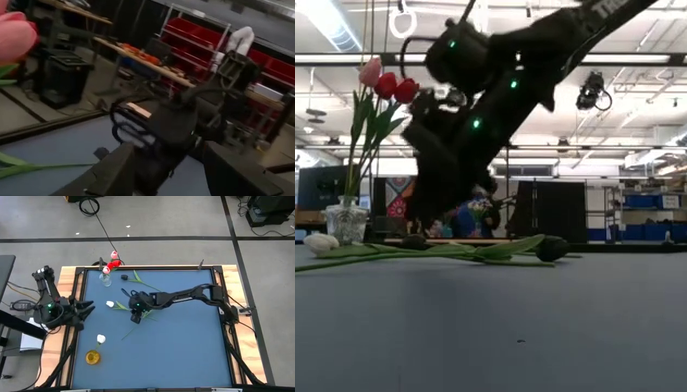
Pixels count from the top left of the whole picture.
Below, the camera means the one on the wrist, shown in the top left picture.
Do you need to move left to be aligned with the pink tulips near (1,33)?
Yep

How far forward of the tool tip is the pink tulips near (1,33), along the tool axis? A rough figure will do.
About 107 millimetres along the axis.

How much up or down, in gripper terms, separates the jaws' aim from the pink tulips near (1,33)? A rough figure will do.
54 millimetres up in the wrist view.

